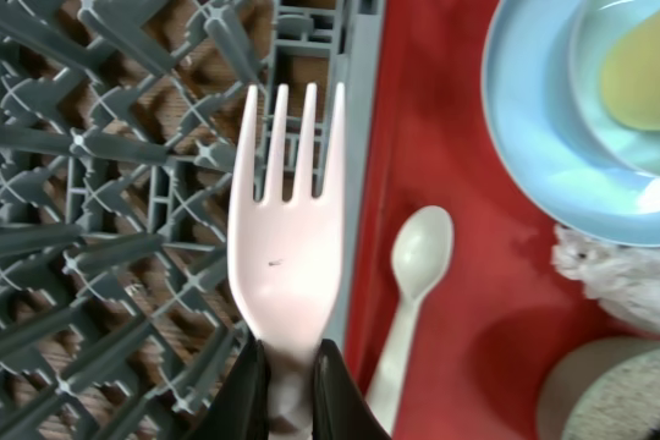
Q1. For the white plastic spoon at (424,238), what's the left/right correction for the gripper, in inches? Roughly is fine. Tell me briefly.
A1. 3 inches to the right, approximately.

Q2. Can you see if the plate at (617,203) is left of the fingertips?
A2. nope

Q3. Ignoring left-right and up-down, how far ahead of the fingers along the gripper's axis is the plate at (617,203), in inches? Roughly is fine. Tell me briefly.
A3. Roughly 6 inches.

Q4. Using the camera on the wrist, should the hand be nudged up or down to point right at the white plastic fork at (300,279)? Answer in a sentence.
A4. Head up to aim at the white plastic fork at (300,279).

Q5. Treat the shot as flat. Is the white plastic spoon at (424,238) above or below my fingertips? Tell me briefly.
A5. The white plastic spoon at (424,238) appears above the fingertips in the shot.

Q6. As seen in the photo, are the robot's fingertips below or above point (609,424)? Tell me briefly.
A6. In the photo, the robot's fingertips are above point (609,424).

